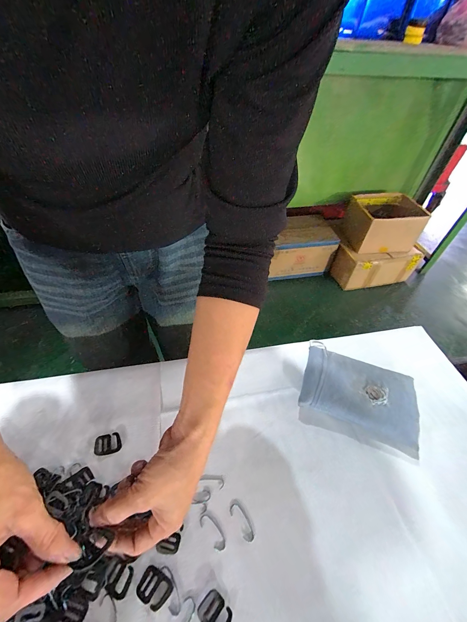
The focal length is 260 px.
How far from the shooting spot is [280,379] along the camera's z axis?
43.0 cm

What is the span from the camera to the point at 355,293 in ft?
4.92

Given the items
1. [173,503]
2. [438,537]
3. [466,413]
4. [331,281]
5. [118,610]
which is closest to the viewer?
[173,503]

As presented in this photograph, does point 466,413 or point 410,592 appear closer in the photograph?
point 410,592

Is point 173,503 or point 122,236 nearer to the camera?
point 173,503

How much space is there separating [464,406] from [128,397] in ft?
1.71

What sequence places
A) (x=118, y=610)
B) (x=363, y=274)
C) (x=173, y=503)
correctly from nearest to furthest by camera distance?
(x=173, y=503) → (x=118, y=610) → (x=363, y=274)

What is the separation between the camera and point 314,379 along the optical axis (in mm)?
397

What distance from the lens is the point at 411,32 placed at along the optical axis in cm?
78.8

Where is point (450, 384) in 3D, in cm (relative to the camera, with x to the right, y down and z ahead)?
(35.8, 12.2, 43.4)

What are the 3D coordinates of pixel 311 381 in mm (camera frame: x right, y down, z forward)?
(117, 107, 397)

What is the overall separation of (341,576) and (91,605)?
253 mm

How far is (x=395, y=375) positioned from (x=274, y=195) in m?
0.34

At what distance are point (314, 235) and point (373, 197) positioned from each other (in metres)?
0.38

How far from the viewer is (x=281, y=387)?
1.376 ft

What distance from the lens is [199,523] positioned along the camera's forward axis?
0.998ft

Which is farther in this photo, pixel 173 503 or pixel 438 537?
pixel 438 537

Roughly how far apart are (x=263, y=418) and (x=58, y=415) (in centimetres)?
29.5

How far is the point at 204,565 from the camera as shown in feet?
0.92

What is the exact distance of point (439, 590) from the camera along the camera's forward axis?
273 mm

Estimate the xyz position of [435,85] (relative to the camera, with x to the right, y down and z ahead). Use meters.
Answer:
(0.822, -0.915, 1.069)

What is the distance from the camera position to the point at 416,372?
45.1 centimetres

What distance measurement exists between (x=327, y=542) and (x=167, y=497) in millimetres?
204
